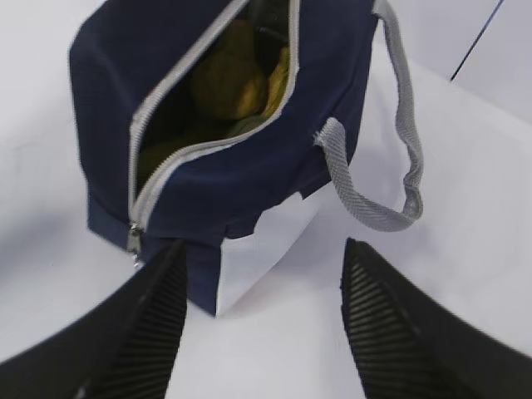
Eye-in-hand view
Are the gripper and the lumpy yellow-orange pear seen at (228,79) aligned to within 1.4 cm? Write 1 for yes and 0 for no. 0
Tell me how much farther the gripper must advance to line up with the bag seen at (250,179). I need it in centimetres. 8.0
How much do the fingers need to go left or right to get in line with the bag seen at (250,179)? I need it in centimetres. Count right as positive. -0.5
